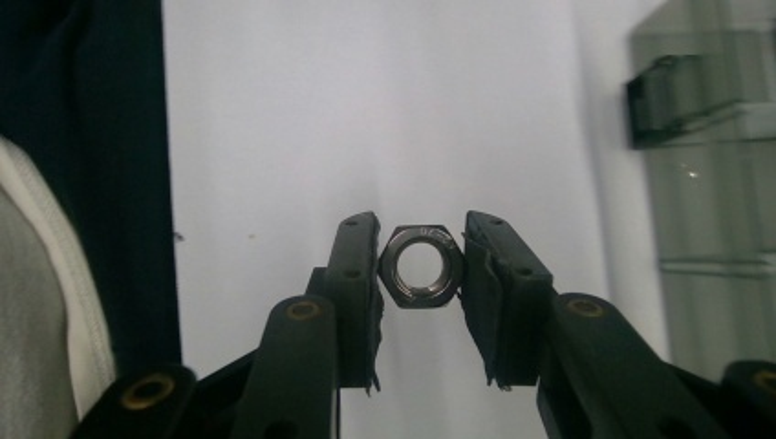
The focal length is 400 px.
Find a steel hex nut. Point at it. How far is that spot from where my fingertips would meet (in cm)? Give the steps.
Where the fingertips would meet: at (418, 242), depth ≈ 11.2 cm
Steel hex nut: at (410, 297), depth ≈ 8.8 cm
Ahead = object depth - fingertip depth = 8.8 - 11.2 = -2.4 cm
Right of the fingertips ≈ -0.4 cm
Down from the fingertips ≈ 1.1 cm
Total distance = √(ahead² + right² + down²) = √((-2.4)² + (-0.4)² + 1.1²) = 2.7 cm
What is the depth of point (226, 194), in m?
0.144
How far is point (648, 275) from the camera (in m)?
0.155
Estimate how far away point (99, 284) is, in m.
0.182
